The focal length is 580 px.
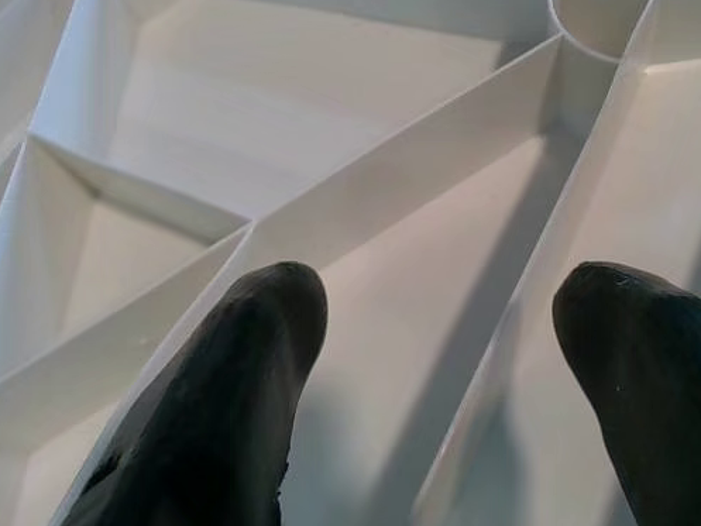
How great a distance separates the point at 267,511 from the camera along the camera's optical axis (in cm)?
7.5

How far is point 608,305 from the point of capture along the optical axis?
3.31 inches

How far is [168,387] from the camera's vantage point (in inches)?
2.54

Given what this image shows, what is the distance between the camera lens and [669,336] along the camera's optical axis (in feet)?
0.225

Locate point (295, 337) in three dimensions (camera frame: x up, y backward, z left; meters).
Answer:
(-0.011, -0.088, 0.008)

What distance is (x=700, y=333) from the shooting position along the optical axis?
6.6cm

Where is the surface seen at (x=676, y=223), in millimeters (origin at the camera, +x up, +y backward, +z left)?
(10, -145, -86)

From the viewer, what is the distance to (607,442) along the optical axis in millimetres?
85

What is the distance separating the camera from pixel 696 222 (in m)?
0.143

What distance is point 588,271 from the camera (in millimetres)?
94

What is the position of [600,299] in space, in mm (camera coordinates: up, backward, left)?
(-6, -87, -39)

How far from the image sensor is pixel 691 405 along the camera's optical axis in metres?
0.062
